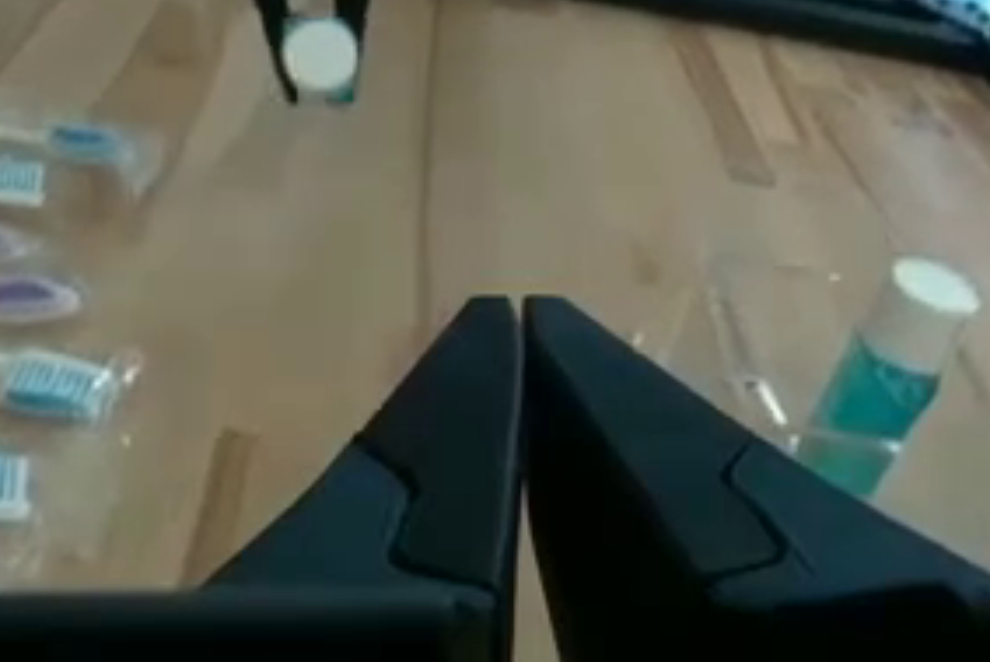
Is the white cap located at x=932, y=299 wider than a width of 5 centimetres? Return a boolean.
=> False
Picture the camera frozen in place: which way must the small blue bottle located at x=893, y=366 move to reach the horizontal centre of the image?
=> Left.
